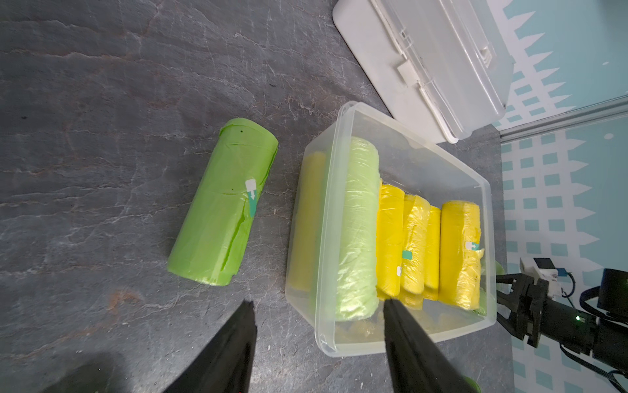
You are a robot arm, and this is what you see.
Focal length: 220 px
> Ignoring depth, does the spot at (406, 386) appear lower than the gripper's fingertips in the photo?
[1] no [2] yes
[2] yes
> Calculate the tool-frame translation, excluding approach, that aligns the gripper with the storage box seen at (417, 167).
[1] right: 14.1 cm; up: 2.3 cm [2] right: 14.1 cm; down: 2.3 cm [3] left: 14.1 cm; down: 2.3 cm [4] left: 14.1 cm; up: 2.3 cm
[2] right: 14.1 cm; down: 2.3 cm
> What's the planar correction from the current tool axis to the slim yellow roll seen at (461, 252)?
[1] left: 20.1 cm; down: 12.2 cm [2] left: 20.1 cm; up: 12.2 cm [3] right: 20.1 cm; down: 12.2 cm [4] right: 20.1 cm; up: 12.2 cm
[3] right: 20.1 cm; down: 12.2 cm
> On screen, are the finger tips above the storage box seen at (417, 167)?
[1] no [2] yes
[1] no
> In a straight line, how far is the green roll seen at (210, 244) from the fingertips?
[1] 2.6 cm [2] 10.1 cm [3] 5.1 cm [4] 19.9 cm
[2] 10.1 cm
